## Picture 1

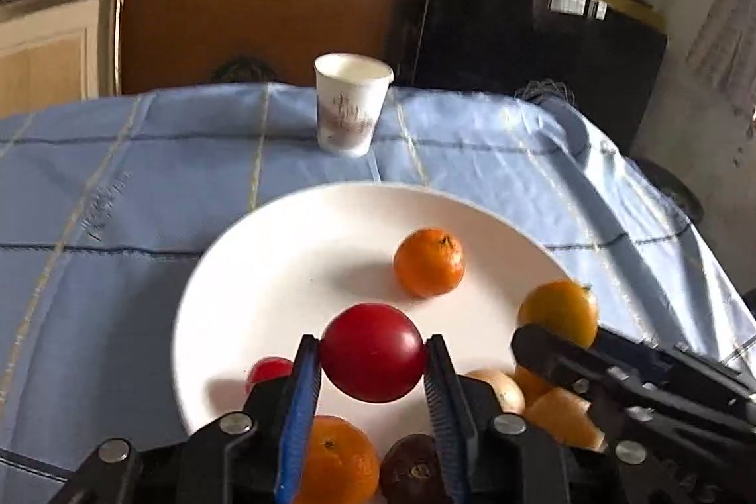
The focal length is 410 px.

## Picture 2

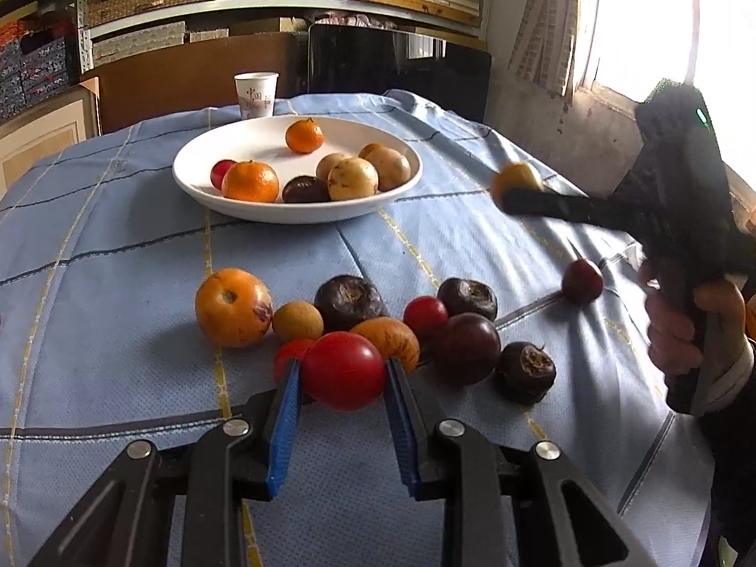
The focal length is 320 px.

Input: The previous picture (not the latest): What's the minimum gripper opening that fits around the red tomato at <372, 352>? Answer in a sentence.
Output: In reality, the red tomato at <372, 352> is 3.0 cm wide.
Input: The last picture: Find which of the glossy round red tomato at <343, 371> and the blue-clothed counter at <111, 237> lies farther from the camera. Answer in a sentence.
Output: Of the glossy round red tomato at <343, 371> and the blue-clothed counter at <111, 237>, the more distant from the viewpoint is the blue-clothed counter.
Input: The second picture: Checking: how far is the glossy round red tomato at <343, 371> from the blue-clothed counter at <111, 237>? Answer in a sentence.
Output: In the real scene, the glossy round red tomato at <343, 371> and the blue-clothed counter at <111, 237> are separated by 26.3 cm, point to point.
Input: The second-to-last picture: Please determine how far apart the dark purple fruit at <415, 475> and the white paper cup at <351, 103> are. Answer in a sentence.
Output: As the crow flies, the dark purple fruit at <415, 475> to the white paper cup at <351, 103> is 29.7 cm.
